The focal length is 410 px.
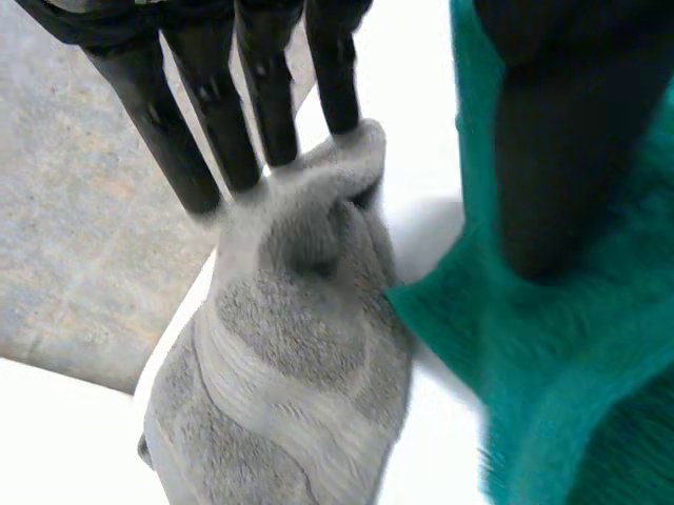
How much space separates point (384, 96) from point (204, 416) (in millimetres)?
283

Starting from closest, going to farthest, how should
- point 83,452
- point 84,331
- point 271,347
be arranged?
point 271,347
point 83,452
point 84,331

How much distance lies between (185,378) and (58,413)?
0.360 meters

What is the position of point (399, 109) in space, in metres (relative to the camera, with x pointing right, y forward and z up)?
(0.048, 0.320, 0.114)

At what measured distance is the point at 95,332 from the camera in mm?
561

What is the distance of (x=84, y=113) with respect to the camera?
489 mm

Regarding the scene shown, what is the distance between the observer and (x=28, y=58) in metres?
0.455

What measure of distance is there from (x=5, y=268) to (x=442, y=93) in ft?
1.773

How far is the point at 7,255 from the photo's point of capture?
49.8cm

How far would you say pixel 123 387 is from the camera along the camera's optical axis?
58.7cm

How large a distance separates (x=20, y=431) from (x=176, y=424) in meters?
0.335

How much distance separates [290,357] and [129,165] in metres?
0.439

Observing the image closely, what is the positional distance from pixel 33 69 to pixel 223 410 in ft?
1.557

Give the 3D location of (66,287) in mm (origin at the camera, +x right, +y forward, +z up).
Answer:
(-352, 533, -41)

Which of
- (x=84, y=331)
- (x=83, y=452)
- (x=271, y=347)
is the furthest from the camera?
(x=84, y=331)

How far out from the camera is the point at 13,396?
47.1 centimetres

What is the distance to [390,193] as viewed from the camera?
0.275 metres

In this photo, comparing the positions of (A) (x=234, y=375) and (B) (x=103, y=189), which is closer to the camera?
(A) (x=234, y=375)

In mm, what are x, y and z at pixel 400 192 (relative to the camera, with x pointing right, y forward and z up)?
(40, 266, 41)

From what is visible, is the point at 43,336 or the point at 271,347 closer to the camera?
the point at 271,347

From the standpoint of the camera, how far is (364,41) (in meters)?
0.475

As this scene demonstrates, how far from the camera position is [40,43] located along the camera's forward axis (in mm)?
455
